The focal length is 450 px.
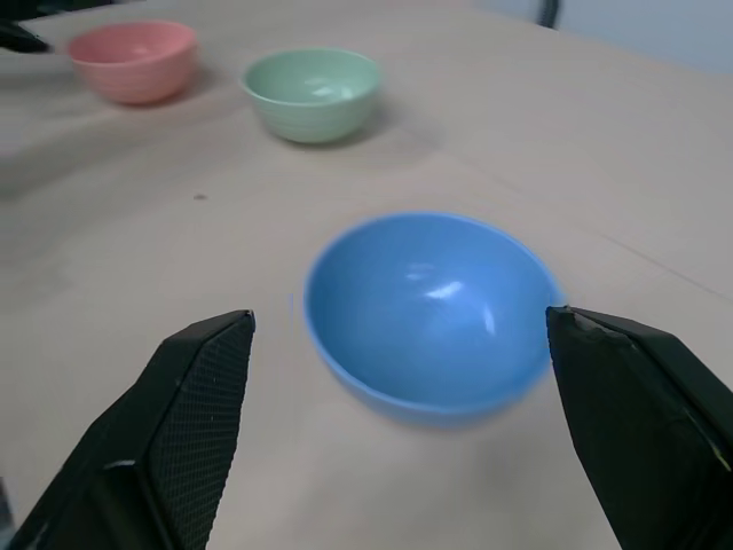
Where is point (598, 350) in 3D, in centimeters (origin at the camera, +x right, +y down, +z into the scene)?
(4.2, 1.3, 7.8)

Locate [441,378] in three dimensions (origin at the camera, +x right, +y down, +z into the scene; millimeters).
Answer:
(45, 57, 246)

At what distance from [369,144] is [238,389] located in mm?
368

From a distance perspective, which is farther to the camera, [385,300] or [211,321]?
[385,300]

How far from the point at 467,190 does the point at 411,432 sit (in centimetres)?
22.3

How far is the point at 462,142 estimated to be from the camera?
0.433 metres

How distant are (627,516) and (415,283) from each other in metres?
0.208

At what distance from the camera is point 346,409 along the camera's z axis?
0.786ft

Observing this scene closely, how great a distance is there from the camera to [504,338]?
261 mm

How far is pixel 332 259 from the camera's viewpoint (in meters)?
0.246

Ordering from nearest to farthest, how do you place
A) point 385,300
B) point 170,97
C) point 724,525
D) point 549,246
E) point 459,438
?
point 724,525 → point 459,438 → point 385,300 → point 549,246 → point 170,97

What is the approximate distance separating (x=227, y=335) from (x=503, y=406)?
11.6 cm

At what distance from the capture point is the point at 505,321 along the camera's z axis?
26.4 cm

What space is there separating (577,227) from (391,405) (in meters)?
0.242

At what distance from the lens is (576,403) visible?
3.40 inches

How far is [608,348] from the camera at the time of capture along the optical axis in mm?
75

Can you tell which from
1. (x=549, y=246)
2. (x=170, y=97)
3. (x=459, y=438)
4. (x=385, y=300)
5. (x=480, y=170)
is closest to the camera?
(x=459, y=438)

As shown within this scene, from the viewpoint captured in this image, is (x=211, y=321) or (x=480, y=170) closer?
(x=211, y=321)

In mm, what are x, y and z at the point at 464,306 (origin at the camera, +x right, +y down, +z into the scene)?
(65, 20, 281)

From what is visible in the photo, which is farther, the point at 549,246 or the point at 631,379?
the point at 549,246

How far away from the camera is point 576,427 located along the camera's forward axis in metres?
0.086

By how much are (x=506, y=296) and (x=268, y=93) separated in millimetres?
303

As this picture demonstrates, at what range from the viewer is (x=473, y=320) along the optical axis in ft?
0.909
